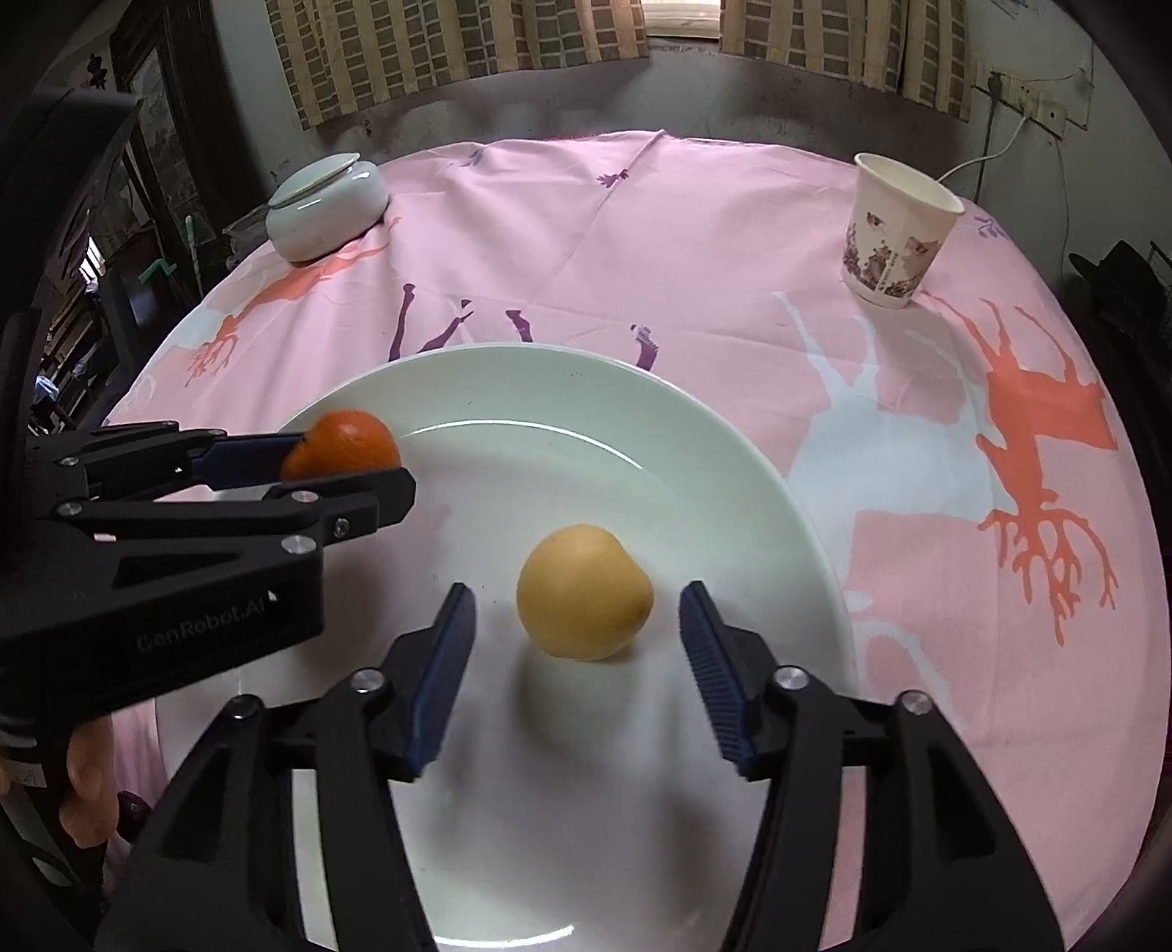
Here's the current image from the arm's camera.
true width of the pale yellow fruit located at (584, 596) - 0.037 meters
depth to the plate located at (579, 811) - 0.109 meters
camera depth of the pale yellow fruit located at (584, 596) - 0.115 meters
